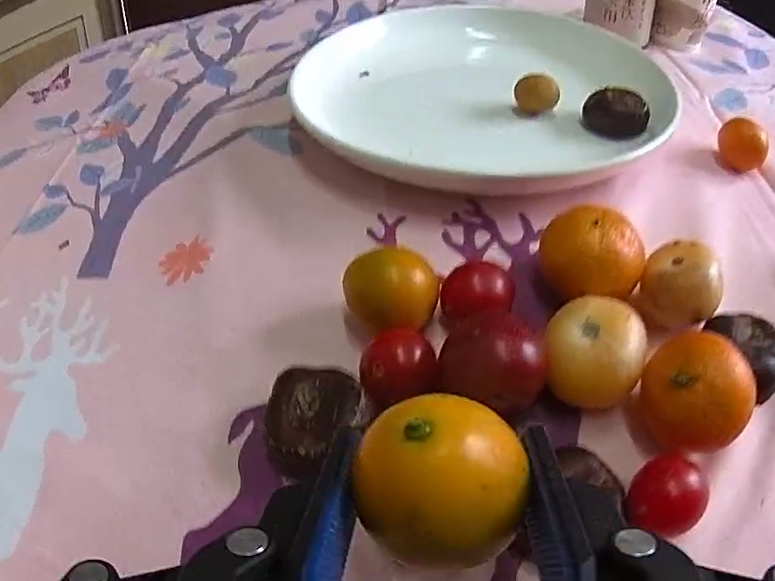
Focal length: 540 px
> If they were matching objects, which would take up more pixels in this wrist-camera shot, the yellow-orange citrus or the small yellow fruit at pixel (536, 95)?
the yellow-orange citrus
> Suppose a sound pulse were emitted from the camera. Which would it hit sooner, the yellow-orange citrus or the small yellow fruit at pixel (536, 95)?
the yellow-orange citrus
> Measuring distance in pixels from the image's bottom edge, which of the yellow-orange citrus or the small yellow fruit at pixel (536, 95) is farther?
the small yellow fruit
